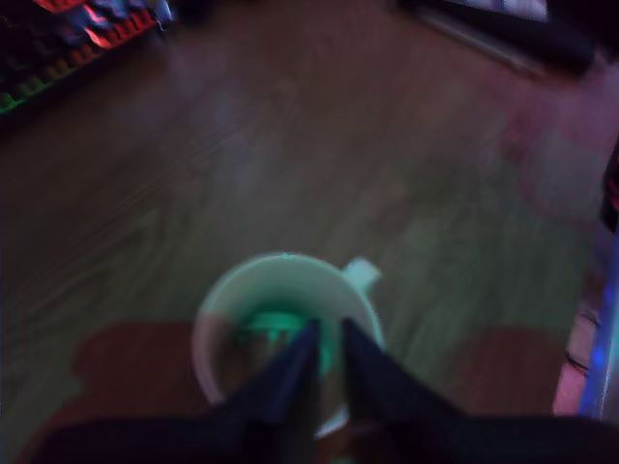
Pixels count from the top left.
Give the depth of the spot at 229,235 relative to the camera. (Unit: millimeters) Format: JSON
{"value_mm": 304}

Give the depth of the spot at 519,152 relative to the camera. (Unit: millimeters) Format: JSON
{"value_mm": 384}

Give the depth of the spot at 481,223 relative to the camera. (Unit: millimeters) Format: JSON
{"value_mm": 338}

